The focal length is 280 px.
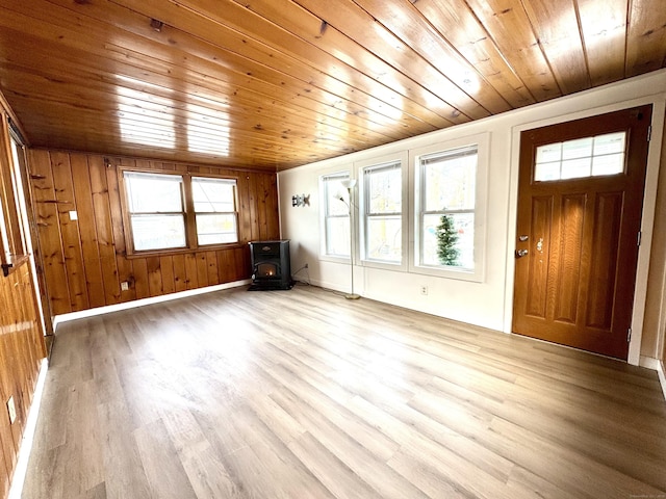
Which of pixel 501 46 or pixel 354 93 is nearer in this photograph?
pixel 501 46

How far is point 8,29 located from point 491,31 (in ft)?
7.99

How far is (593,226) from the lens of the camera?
2.34 meters

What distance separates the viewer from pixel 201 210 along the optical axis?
4.86 metres

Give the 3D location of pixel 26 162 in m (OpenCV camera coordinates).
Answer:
(-3.60, -1.02, 3.26)

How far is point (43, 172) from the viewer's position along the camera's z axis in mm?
3441

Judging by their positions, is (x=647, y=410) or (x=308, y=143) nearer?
(x=647, y=410)

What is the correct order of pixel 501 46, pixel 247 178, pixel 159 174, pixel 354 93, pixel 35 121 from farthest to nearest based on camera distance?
pixel 247 178 → pixel 159 174 → pixel 35 121 → pixel 354 93 → pixel 501 46

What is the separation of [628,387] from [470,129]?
2.56 meters

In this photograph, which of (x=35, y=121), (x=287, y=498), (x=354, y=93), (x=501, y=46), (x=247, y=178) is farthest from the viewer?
(x=247, y=178)

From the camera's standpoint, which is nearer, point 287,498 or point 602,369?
point 287,498

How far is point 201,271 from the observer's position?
4.91 meters

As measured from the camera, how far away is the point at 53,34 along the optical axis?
4.61 feet

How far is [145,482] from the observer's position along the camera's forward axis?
1.34 metres

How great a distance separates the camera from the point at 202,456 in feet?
4.90

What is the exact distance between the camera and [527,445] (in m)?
1.51

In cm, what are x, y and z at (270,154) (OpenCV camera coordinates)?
(-96, -145, 423)

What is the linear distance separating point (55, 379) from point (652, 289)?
15.7 ft

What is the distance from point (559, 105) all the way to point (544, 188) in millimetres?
718

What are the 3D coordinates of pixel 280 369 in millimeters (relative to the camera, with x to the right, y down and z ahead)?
(-445, 1019, 2354)

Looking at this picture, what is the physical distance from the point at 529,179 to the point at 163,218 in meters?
4.95

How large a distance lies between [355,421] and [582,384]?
5.57ft

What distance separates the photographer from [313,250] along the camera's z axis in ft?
17.2
